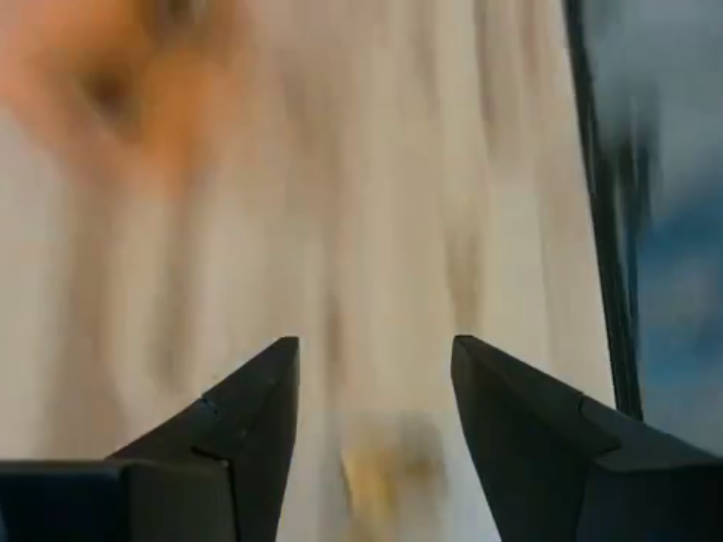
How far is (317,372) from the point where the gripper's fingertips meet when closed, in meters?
0.219

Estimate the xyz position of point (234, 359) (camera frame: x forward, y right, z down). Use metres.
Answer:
(0.309, -0.082, 0.057)

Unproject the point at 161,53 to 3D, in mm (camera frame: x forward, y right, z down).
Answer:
(347, -146, -159)

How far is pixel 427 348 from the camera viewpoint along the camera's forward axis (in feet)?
1.132

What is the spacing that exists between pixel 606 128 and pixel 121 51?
0.408m

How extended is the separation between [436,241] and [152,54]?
0.813 ft

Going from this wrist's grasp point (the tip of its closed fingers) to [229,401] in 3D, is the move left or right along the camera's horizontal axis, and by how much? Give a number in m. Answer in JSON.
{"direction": "left", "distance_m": 0.024}

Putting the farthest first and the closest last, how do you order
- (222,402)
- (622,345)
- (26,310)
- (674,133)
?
(674,133) > (622,345) > (26,310) > (222,402)

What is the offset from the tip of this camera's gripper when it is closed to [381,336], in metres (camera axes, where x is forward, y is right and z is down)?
(0.229, 0.009, 0.025)

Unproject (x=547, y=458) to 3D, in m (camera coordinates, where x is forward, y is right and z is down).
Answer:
(0.070, 0.026, 0.027)

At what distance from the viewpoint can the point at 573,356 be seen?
374mm

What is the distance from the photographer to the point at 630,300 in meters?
0.403

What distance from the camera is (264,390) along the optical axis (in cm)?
7.6

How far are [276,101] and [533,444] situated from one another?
338mm

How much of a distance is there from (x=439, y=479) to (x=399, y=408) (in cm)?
5.3

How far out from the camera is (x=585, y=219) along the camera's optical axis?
0.408 m

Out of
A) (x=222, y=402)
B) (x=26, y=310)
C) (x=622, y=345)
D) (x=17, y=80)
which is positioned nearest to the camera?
(x=222, y=402)

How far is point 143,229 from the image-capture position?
0.313m

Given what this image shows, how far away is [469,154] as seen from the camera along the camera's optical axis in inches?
15.52

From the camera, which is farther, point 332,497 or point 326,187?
point 326,187

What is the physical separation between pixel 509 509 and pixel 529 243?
330 mm

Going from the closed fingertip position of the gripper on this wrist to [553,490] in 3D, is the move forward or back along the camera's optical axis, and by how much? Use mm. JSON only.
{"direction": "back", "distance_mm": 41}

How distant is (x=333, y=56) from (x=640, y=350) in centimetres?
33.4

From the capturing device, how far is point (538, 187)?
404 millimetres

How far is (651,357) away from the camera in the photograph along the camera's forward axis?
17.02 inches

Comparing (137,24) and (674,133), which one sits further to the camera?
(674,133)

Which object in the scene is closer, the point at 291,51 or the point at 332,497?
the point at 332,497
